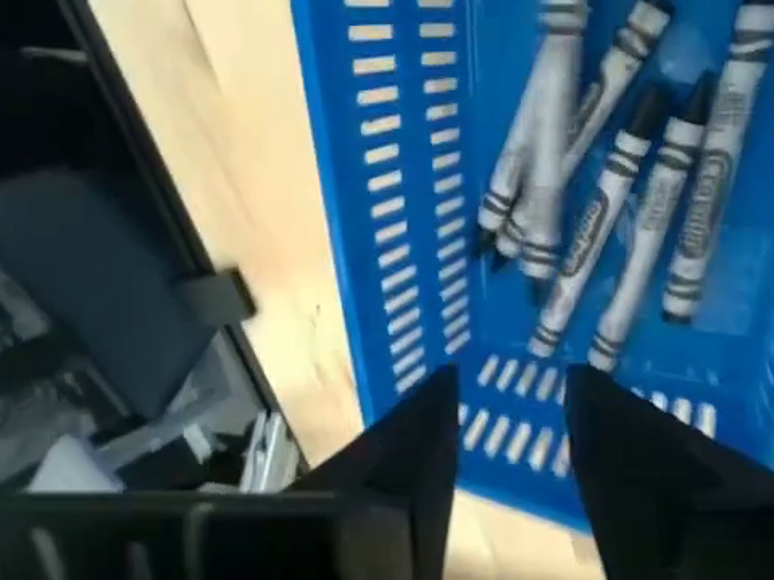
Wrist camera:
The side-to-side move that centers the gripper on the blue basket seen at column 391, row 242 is 3.1 centimetres to the left.
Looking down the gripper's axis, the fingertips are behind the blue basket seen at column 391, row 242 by 4.2 centimetres.
